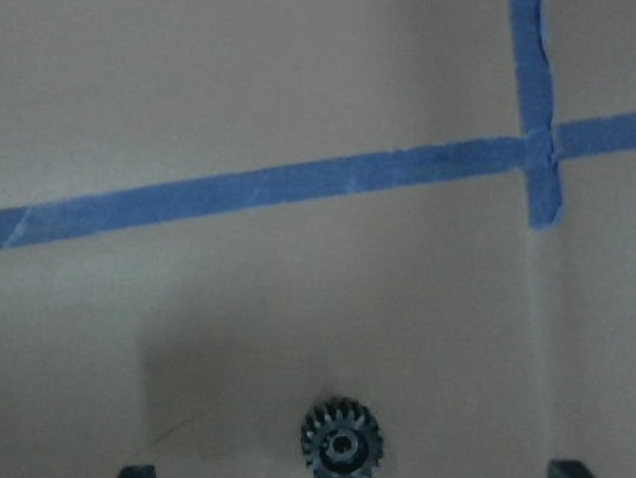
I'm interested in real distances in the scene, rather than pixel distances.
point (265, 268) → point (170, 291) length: 2.6 cm.
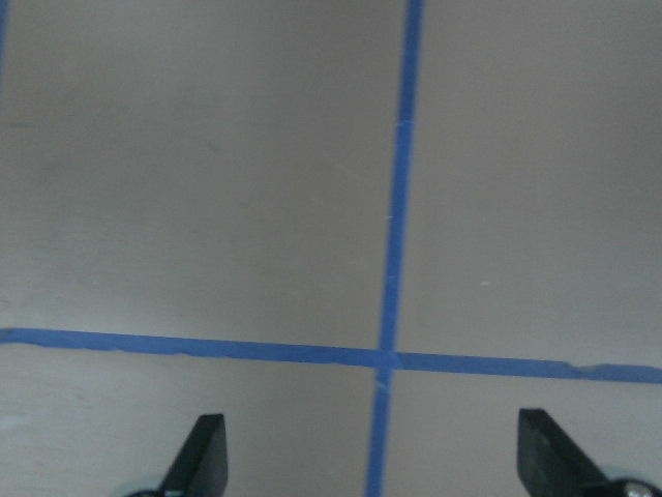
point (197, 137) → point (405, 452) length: 21.6 cm.
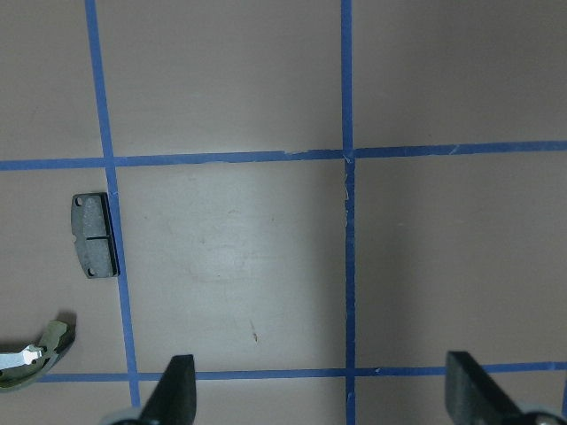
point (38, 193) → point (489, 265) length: 47.2 cm.
